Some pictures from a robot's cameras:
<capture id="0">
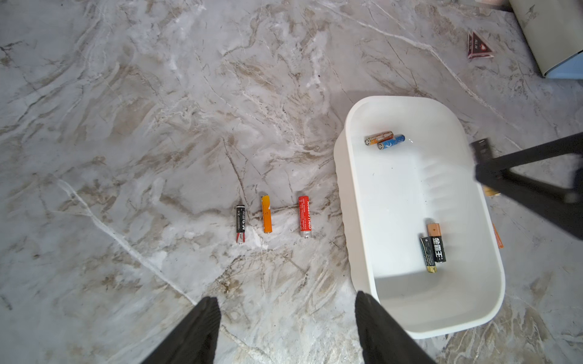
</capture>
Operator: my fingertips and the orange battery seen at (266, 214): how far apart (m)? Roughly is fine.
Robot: 0.15
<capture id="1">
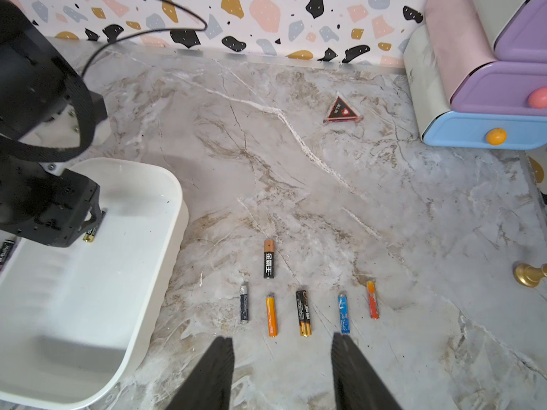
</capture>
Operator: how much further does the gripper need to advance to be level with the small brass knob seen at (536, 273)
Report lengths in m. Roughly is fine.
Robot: 0.19
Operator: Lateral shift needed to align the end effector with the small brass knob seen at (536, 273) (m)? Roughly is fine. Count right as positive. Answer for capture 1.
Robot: +0.32
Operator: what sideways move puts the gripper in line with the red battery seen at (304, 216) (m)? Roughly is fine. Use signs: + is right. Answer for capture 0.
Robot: +0.02
